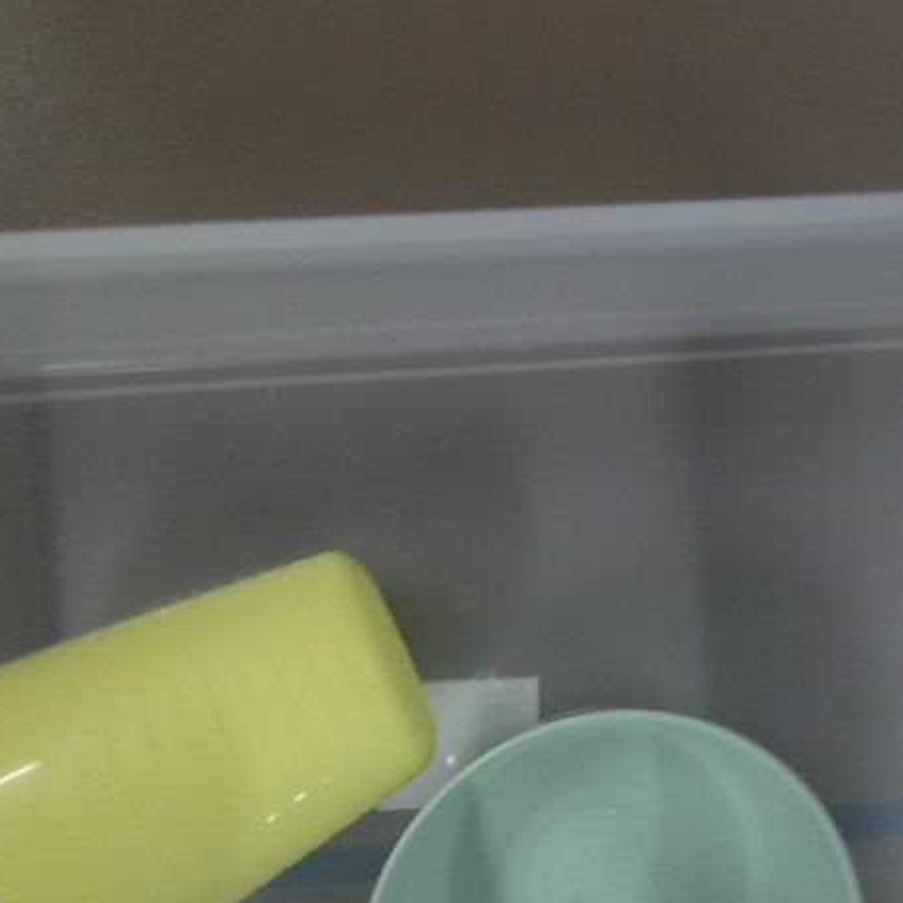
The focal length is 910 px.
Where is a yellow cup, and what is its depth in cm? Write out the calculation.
Pixel: (156, 760)
Opposite edges: (142, 616), (240, 898)
Size in pixels = √((240 − 142)² + (898 − 616)²) = 299 px
Physical size ≈ 6.4 cm
Distance from the camera = focal length × physical size / size in pixels = 910 × 6.4 / 299 = 19.5 cm
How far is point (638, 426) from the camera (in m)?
0.260
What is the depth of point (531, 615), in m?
0.259
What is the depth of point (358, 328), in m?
0.246
